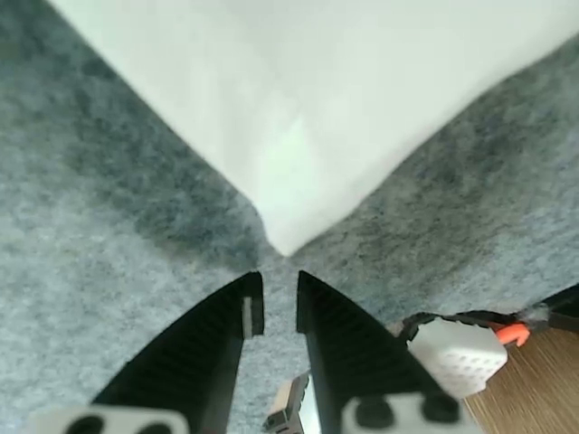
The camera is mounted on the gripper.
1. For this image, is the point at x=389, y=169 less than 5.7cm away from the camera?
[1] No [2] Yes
1
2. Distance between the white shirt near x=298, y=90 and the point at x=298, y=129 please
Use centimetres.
0.9cm
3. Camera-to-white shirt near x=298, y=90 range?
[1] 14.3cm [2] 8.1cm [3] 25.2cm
2
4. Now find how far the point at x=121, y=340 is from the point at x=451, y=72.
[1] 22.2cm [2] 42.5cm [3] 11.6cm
3
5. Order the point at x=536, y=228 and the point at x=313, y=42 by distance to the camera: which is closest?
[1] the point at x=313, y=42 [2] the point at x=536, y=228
1
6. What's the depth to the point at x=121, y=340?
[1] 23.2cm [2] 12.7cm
2
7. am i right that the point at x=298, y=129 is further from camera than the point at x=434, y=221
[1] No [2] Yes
1
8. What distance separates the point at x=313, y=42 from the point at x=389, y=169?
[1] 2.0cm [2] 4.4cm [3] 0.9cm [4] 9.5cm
2
